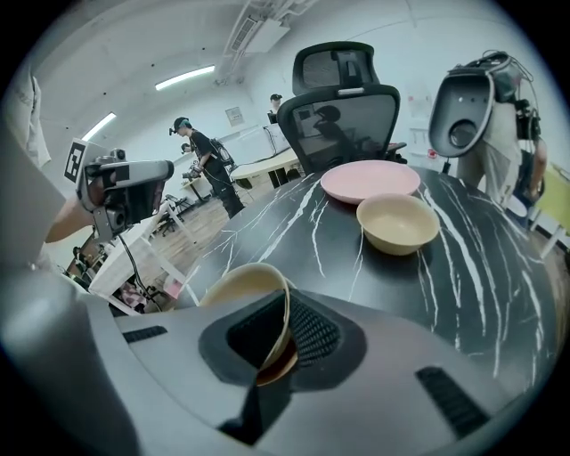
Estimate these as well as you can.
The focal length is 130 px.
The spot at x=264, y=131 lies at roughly 88 centimetres from the camera.
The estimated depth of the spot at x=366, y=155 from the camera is 55 centimetres.
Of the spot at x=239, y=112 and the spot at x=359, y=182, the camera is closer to the spot at x=359, y=182.
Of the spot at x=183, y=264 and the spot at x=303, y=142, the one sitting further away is the spot at x=183, y=264.
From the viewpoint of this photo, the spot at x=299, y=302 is 9 centimetres away.
